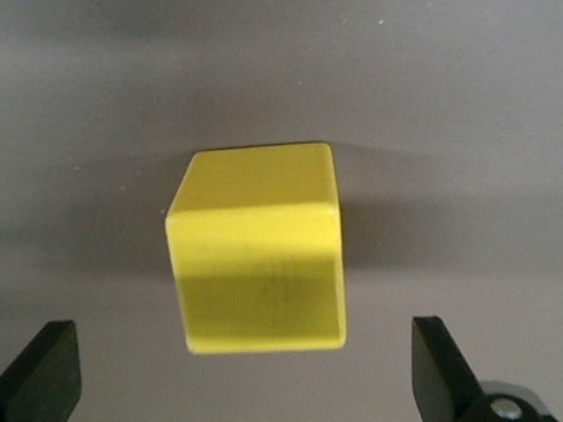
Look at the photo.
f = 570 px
For my lab report, what is the width of the block? -> 5.0 cm.
